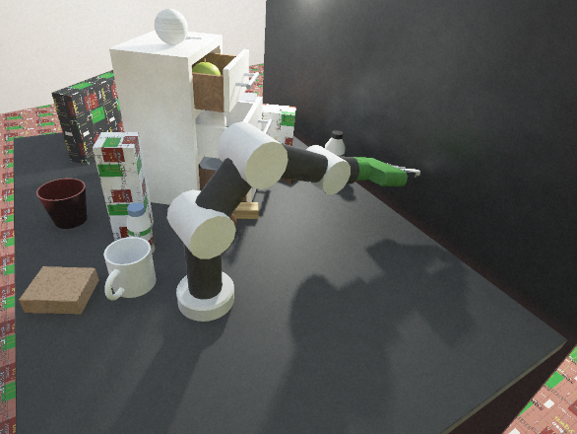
Question: I want the one farther from the camera, the ball located at <170, 27> or the mug located at <129, 274>.
Answer: The ball is further away.

Question: I want the one farther from the camera, the surface at <221, 236> or the cup located at <66, 208>.
Answer: The cup located at <66, 208> is further away.

Question: I want the one farther from the camera, the surface at <7, 368> or the surface at <46, 350>.
Answer: The surface at <7, 368> is further away.

Question: I want the one farther from the camera, the surface at <194, 155> or the box located at <121, 177>.
Answer: The surface at <194, 155> is further away.

Question: How far away does the surface at <231, 325> sit from the point where this was shot?
Answer: That's 639 millimeters.

Question: Give me the depth of the surface at <92, 281>.
Answer: Around 670 millimeters.

